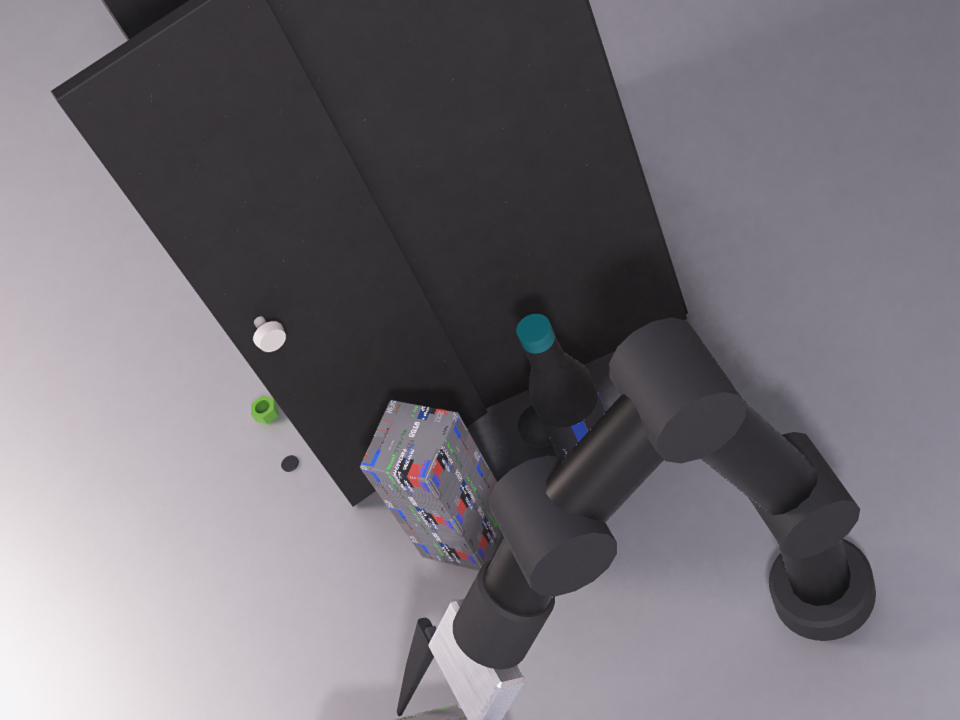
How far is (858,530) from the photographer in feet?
4.682

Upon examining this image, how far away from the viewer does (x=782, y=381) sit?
1.537 metres

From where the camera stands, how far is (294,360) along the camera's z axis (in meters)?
1.418

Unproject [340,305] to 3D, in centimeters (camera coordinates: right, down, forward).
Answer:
(-12.4, -4.8, 140.4)

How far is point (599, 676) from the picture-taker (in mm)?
1421

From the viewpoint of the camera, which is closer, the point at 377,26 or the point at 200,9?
the point at 200,9

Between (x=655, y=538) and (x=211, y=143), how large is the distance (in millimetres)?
564

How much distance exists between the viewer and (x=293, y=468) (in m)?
1.647

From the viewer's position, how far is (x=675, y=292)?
1573 mm

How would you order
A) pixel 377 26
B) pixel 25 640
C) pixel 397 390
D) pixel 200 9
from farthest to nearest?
pixel 25 640, pixel 397 390, pixel 377 26, pixel 200 9

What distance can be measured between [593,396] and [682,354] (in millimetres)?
374

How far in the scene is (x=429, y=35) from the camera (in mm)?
1241

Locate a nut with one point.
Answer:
(260,406)

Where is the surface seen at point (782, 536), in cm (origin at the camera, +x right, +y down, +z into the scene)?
(23.4, 13.6, 122.4)

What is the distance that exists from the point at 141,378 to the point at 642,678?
2.284 feet

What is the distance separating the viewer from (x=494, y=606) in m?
1.156

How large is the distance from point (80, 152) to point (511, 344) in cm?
76.3

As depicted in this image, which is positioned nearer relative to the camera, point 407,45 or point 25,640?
point 407,45
